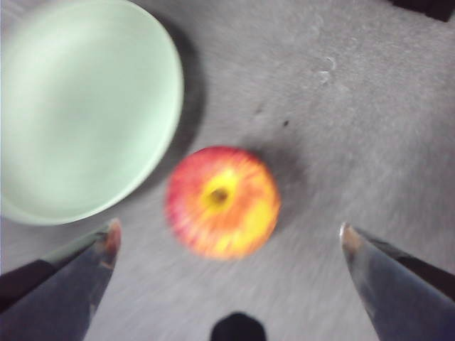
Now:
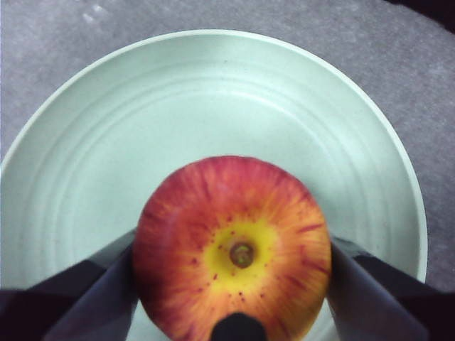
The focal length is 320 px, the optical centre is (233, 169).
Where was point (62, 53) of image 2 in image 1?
out of view
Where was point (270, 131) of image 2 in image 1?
[115, 54]
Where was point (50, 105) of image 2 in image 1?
out of view
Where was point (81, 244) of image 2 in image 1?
[22, 144]
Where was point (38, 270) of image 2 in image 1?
[2, 161]
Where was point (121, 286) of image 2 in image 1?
on the gripper
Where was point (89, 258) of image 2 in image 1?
on the gripper
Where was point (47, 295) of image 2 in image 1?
on the gripper
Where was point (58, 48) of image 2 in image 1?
out of view
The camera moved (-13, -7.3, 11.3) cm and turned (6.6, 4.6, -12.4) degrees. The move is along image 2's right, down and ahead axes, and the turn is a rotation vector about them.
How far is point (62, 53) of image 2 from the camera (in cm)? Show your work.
Same point in image 1: out of view, so can't triangulate
Depth by eye ≈ 21.4 cm
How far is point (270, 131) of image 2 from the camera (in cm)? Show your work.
Same point in image 1: (115, 54)
Lens distortion: small
With the camera's turn undone = (115, 54) rotated by (-6.6, -4.6, 12.4) degrees = (114, 66)
Shift in x = 114 - 270 = -156 px
Pixels from centre = 114 - 233 = -119 px
Depth = (focal length · move right - pixels from centre · move ahead) / shift = (320 · (-13) - (-119) · 11.3) / (-156) = (-4160 - (-1344.7)) / (-156) = -2815.3 / (-156) = 18.0 cm
